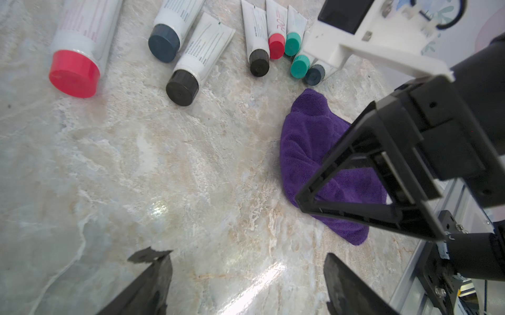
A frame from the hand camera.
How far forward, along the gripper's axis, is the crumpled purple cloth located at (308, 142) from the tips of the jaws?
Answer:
I'd say 0.150 m.
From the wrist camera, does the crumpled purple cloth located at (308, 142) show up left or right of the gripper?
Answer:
From what I can see, right.
